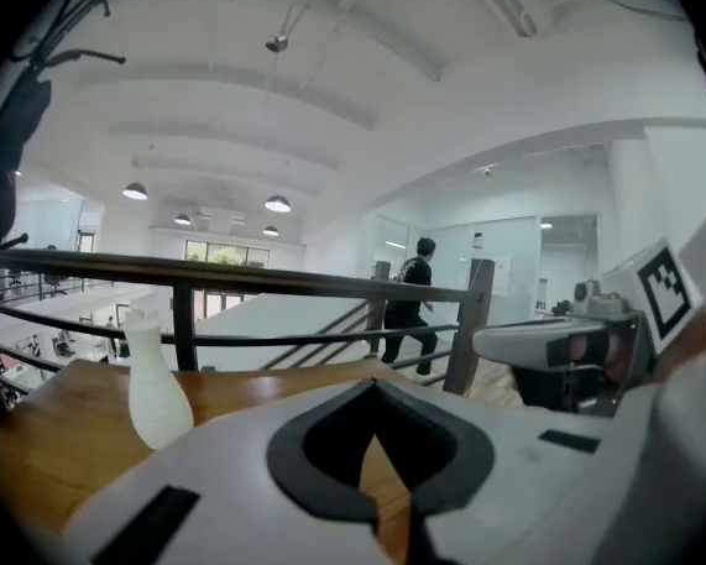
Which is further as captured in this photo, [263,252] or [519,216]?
[263,252]

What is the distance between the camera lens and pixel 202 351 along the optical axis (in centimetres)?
170.9

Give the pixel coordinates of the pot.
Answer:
[157, 387]

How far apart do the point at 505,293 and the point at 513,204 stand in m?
1.508

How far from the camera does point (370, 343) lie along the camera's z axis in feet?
8.401

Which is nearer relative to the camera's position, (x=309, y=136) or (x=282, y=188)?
(x=309, y=136)

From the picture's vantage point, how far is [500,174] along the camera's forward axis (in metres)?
2.493

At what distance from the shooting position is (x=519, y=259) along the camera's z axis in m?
2.289

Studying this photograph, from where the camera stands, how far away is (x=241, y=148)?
3272 mm

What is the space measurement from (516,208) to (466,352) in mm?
2757

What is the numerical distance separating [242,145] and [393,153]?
3.213m

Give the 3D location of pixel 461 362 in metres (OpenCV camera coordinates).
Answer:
(0.809, 0.604, 1.195)

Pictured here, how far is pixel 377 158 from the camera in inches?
103.13

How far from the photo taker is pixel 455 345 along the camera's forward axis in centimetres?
115.7

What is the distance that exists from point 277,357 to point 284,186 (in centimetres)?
440.2

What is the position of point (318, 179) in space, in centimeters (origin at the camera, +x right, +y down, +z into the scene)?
(-91.7, -264.8, 449.0)

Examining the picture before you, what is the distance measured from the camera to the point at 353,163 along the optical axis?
3.379m
